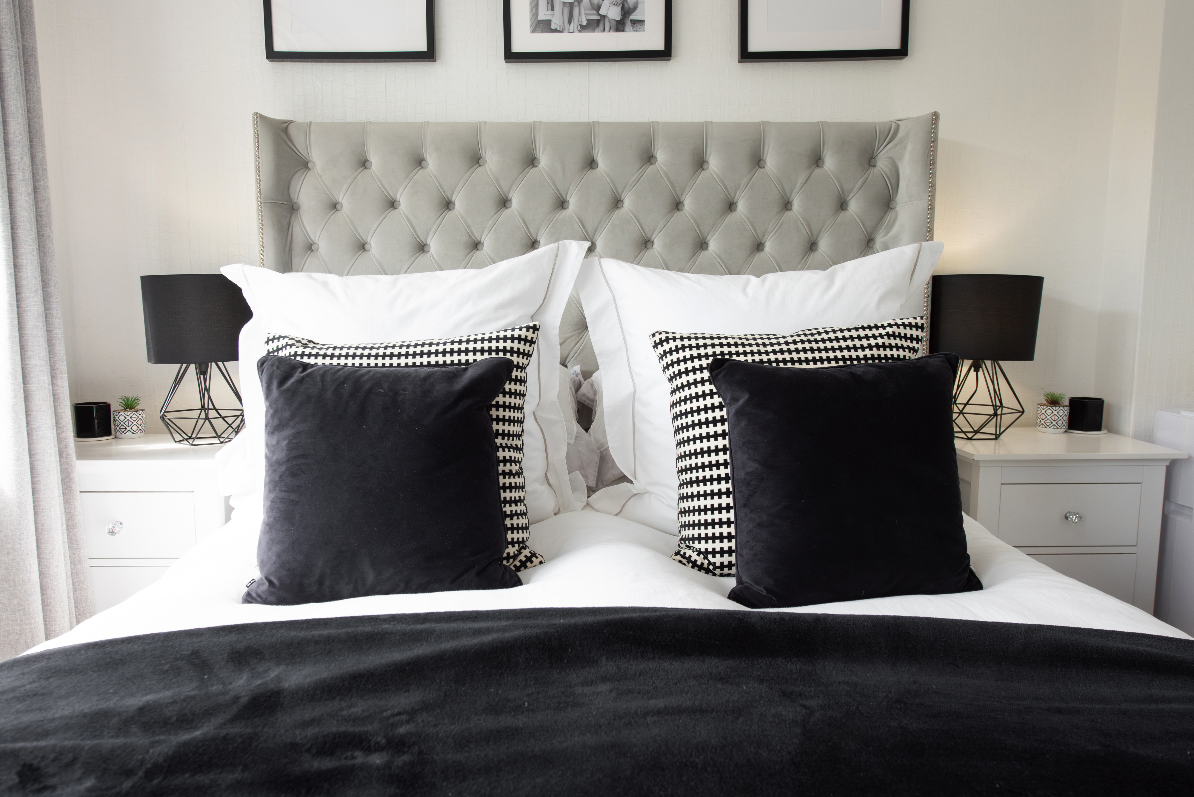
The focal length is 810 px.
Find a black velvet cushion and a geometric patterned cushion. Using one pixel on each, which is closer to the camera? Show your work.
Black velvet cushion: at (379, 481), depth ≈ 128.3 cm
Geometric patterned cushion: at (499, 406), depth ≈ 148.2 cm
Depths: 128.3 < 148.2
Closer to the camera: black velvet cushion
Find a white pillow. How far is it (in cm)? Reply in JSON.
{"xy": [417, 320], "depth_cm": 168.8}
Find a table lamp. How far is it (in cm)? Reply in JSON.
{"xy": [196, 345], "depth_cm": 198.1}
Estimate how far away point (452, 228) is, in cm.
209.8
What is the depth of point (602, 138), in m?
2.099
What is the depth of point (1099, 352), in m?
2.343
